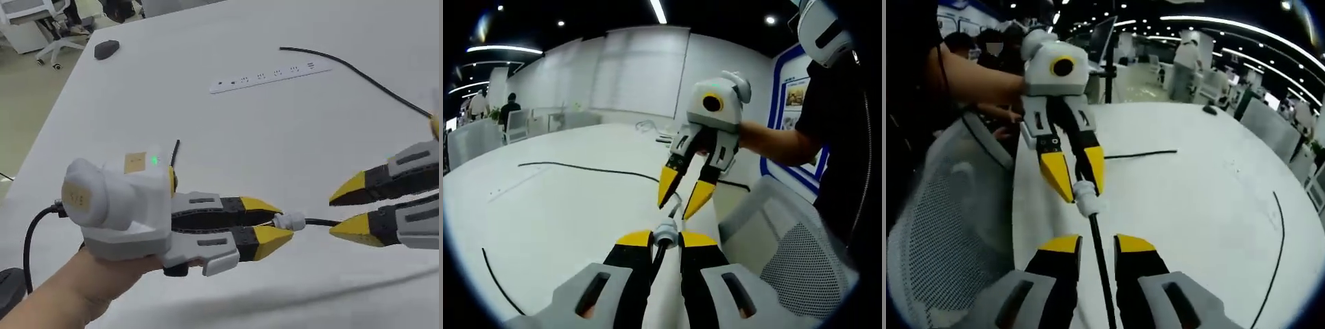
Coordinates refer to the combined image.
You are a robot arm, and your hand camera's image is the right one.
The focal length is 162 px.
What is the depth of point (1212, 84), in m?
2.280
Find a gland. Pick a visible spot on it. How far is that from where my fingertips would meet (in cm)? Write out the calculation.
Where the fingertips would meet: at (1095, 232), depth ~ 12.5 cm
Gland: at (1087, 195), depth ~ 13.8 cm
Ahead = object depth - fingertip depth = 13.8 - 12.5 = 1.3 cm
Right of the fingertips ~ -0.7 cm
Down from the fingertips ~ -3.0 cm
Distance = sqrt(ahead**2 + right**2 + down**2) = sqrt(1.3**2 + (-0.7)**2 + (-3.0)**2) = 3.3 cm
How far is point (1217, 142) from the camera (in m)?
0.469
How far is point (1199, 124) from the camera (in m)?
0.583
